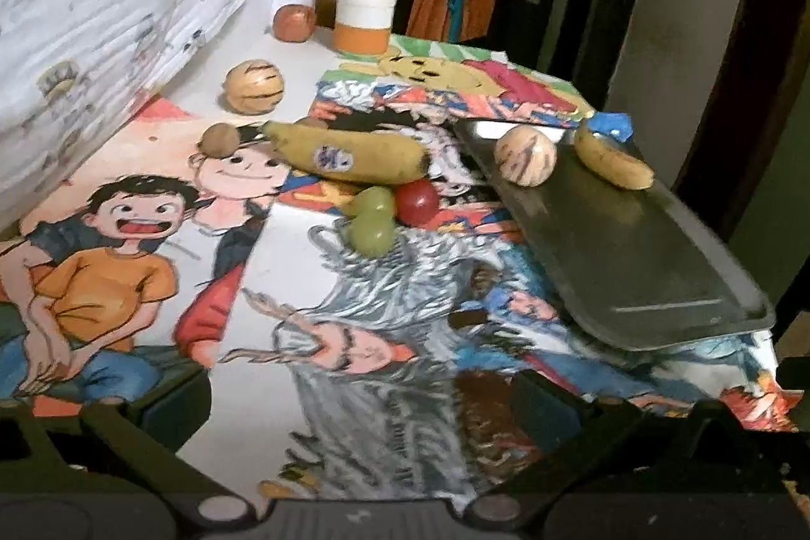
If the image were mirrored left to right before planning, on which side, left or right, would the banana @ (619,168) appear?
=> Left.
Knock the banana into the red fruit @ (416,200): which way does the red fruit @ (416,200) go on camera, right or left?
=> Left.
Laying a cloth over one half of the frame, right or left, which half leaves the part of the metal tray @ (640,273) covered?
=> Right.
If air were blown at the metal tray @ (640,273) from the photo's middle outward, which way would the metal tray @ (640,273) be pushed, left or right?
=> Right.
